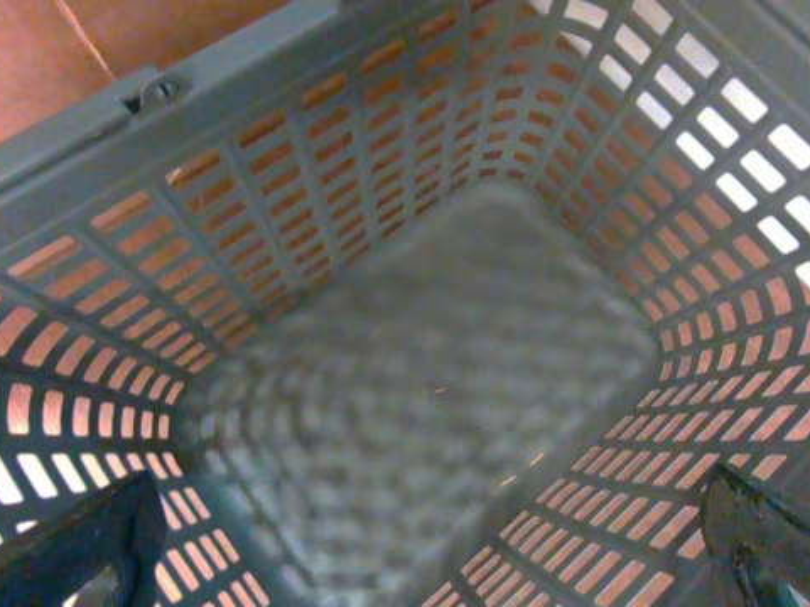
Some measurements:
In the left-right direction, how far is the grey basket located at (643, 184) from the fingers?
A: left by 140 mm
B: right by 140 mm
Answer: B
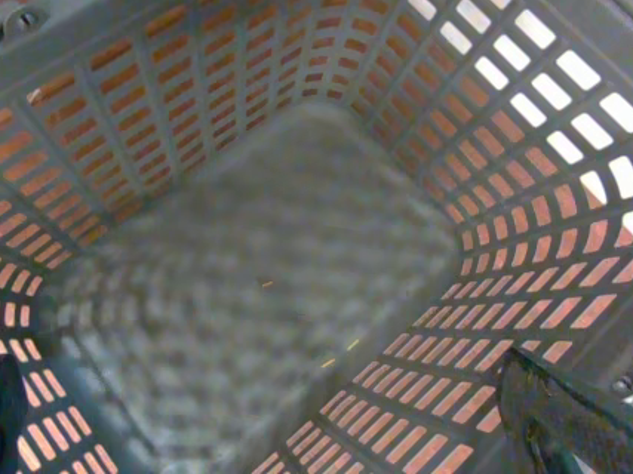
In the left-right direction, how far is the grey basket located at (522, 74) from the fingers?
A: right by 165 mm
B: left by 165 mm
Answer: A
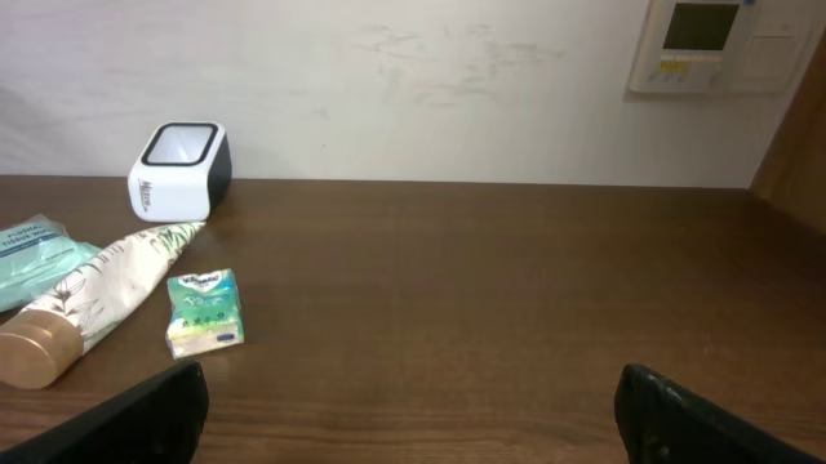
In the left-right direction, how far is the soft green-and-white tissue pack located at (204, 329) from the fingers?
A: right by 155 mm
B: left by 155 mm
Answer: B
